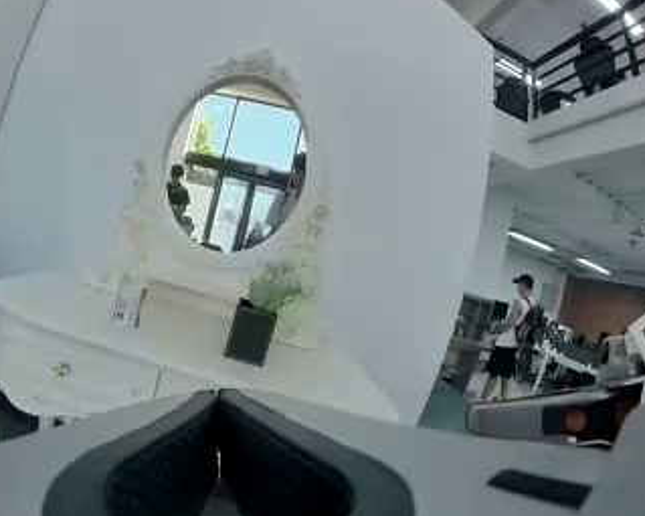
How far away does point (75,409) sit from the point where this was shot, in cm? 46.7 centimeters
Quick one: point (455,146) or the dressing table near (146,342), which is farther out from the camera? point (455,146)
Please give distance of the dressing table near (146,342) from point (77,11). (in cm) 127.9 centimeters
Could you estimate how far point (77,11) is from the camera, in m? 0.709 meters
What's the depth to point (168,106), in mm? 824 millimeters
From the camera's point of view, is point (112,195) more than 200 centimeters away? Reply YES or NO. NO
